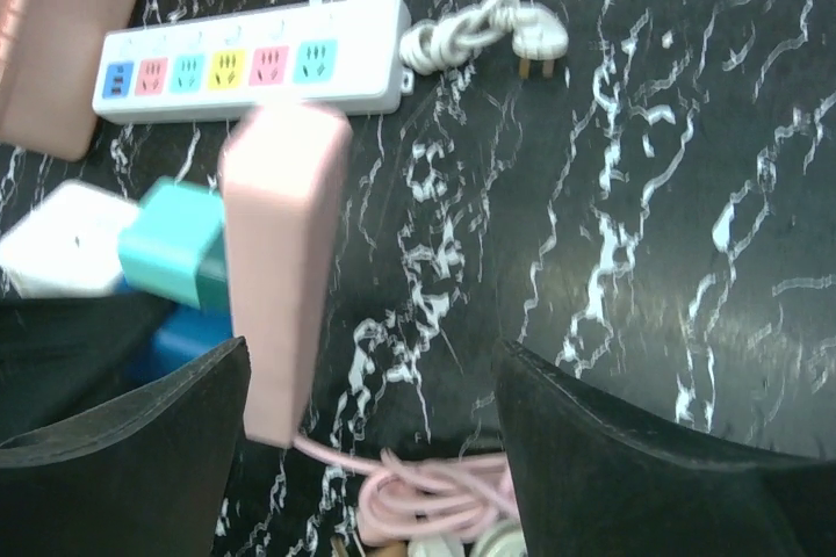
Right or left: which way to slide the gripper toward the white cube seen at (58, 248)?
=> left
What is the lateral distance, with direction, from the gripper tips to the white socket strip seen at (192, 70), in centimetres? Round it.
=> 15cm left
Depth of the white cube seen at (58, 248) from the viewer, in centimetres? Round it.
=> 22cm
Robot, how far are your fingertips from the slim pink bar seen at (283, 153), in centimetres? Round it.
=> 6cm
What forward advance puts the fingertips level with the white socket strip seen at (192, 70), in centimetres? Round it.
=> 33cm
